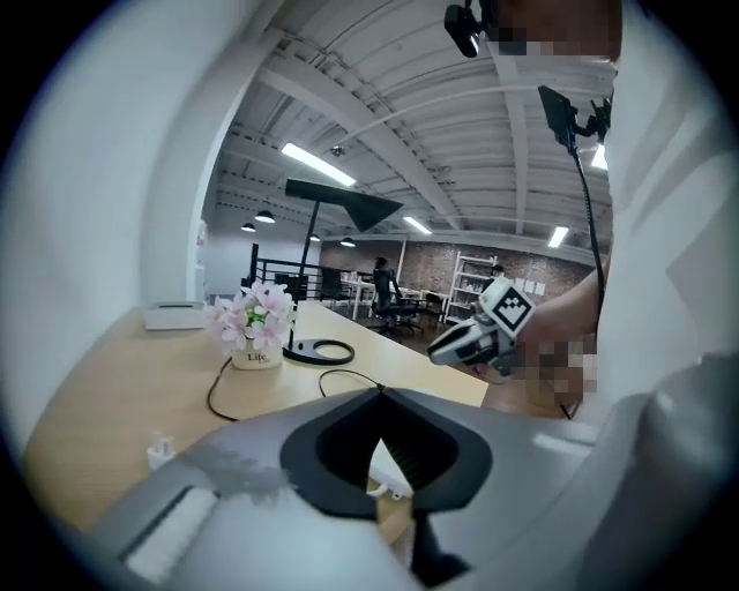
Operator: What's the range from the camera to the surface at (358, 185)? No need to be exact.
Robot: 11 feet
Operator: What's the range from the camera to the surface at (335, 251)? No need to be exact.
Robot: 17 feet
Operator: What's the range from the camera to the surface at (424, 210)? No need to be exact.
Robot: 13 feet
